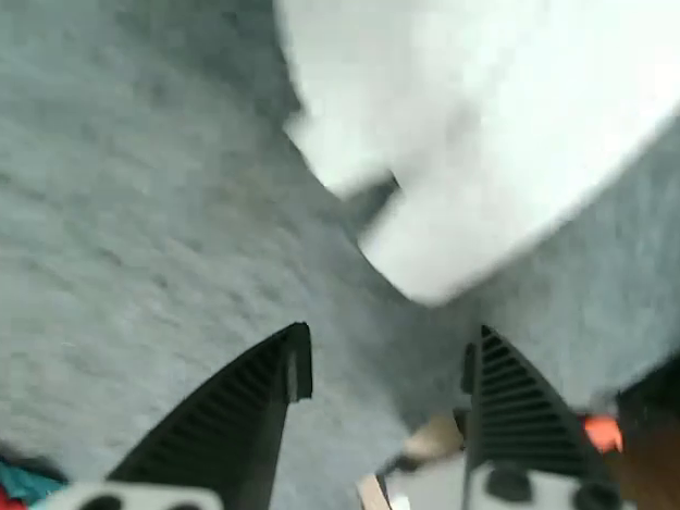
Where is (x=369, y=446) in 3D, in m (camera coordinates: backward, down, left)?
(-0.247, 0.096, -0.015)

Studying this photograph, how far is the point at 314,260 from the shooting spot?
19.3 cm

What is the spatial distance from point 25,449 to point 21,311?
0.082m

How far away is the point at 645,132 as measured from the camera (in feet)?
0.577

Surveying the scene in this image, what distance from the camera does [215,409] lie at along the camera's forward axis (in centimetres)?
9.7

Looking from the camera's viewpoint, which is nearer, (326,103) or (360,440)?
(326,103)

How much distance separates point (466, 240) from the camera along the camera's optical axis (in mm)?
193

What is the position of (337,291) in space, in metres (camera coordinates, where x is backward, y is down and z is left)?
(-0.201, 0.015, 0.001)

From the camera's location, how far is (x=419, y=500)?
248mm

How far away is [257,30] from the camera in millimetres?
152

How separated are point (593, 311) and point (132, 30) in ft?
0.679

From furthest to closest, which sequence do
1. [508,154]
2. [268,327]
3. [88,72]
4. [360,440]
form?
[360,440], [268,327], [508,154], [88,72]

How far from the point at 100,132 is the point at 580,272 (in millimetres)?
189

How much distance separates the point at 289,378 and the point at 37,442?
0.181 meters

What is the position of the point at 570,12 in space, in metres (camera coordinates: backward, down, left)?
(-0.156, -0.077, -0.073)

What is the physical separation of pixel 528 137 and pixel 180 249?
0.438 ft

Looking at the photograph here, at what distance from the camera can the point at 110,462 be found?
0.790 ft

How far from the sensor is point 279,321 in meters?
0.206

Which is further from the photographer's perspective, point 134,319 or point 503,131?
point 134,319

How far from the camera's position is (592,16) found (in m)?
0.157

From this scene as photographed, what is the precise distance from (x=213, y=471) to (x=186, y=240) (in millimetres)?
116

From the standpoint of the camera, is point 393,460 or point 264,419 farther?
point 393,460

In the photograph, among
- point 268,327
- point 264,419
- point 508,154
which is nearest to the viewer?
point 264,419
